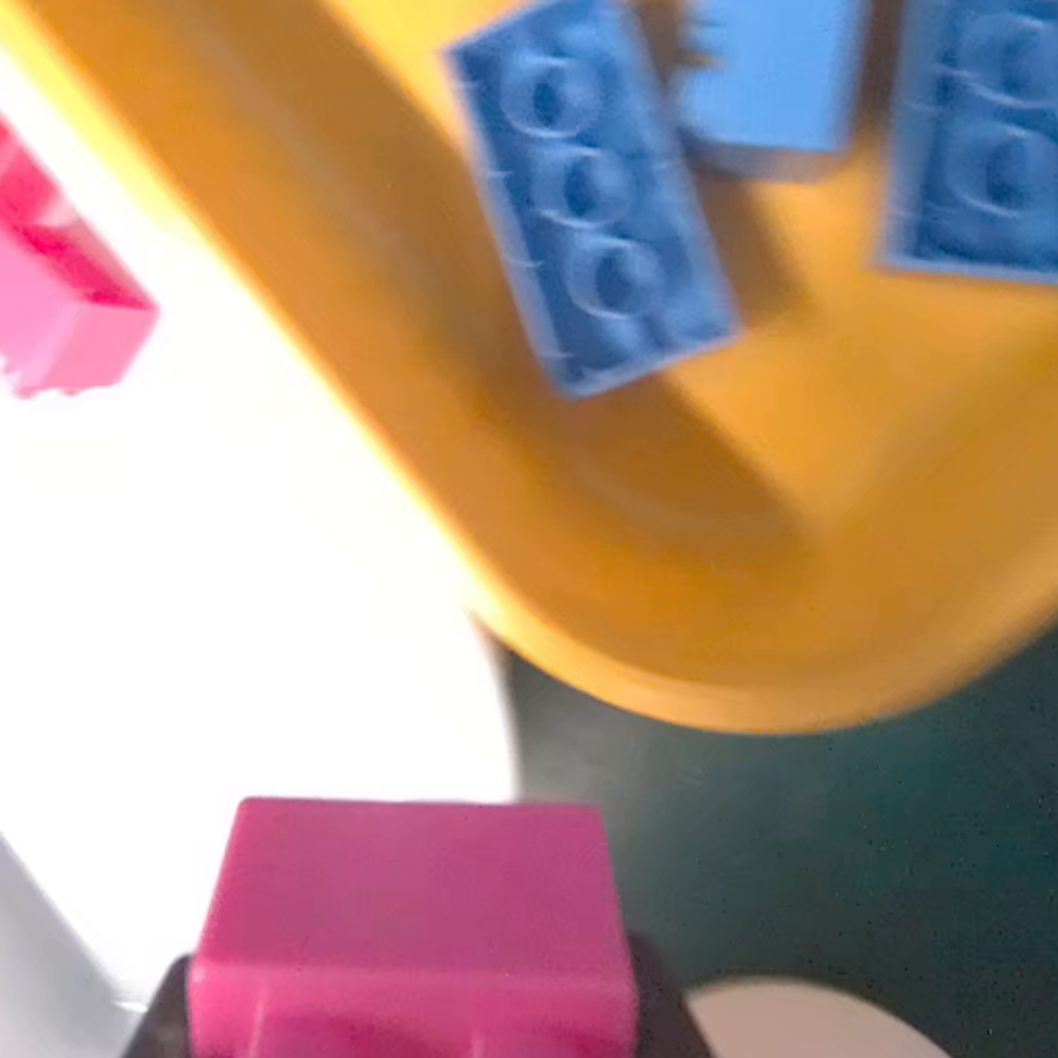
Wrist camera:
Is the blue brick at 621,287 small enough across to fit between gripper fingers set to 20 millimeters? Write 1 for yes and 0 for no. 0
Taking the blue brick at 621,287 as reference, does the magenta brick at 411,989 lie to the right or left of it in the picture? left
Looking at the picture, is the blue brick at 621,287 down or up from the magenta brick at 411,989? Just say which. up
Tell me whether the magenta brick at 411,989 needs to go down or up in the image to reach the yellow tray at 778,536. up
In this photo, with respect to the magenta brick at 411,989, does the yellow tray at 778,536 appear left or right? right
The yellow tray at 778,536 stays put while the magenta brick at 411,989 is moved to it. Is that move closer to the camera or farther from the camera? farther
Does the blue brick at 621,287 have to move farther from or closer to the camera to get to the magenta brick at 411,989? closer
